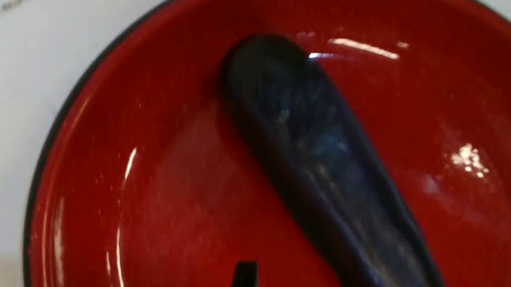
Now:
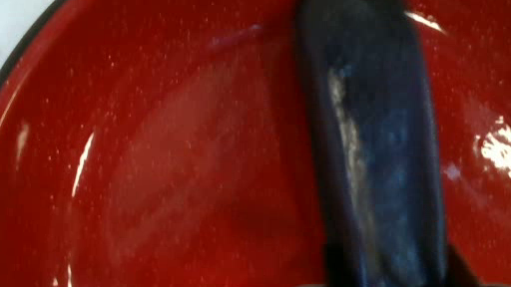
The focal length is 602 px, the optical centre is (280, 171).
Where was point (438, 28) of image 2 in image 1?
[397, 58]
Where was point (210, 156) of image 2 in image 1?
[222, 176]
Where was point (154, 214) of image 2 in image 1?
[181, 226]
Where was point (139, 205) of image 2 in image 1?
[169, 219]
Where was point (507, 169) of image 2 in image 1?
[464, 167]
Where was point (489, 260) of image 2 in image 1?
[457, 241]
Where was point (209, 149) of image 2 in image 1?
[221, 170]
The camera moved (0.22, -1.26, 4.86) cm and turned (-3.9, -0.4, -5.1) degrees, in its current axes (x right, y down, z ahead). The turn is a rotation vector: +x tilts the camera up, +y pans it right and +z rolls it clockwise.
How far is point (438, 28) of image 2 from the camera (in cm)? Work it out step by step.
In image 1: (397, 58)
Lens distortion: small
Corrected for the turn = (397, 58) rotated by (3.9, 0.4, 5.1) degrees = (415, 26)
Shift in x = 415 − 438 = -23 px
Pixels from centre = 415 − 280 = 135 px
Depth = (focal length × move right − pixels from centre × move ahead) / shift = (602 × 0.22 − 135 × 4.86) / (-23) = (132.44 − 656.1) / (-23) = -523.66 / (-23) = 22.8 cm
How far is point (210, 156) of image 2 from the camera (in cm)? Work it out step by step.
In image 1: (222, 176)
Lens distortion: small
Corrected for the turn = (222, 176) rotated by (3.9, 0.4, 5.1) degrees = (228, 130)
Shift in y = 130 − 156 = -26 px
Pixels from centre = 130 − 171 = -41 px
Depth = (focal length × move down − pixels from centre × move ahead) / shift = (602 × (-1.26) − (-41) × 4.86) / (-26) = (-758.52 − (-199.26)) / (-26) = -559.26 / (-26) = 21.5 cm
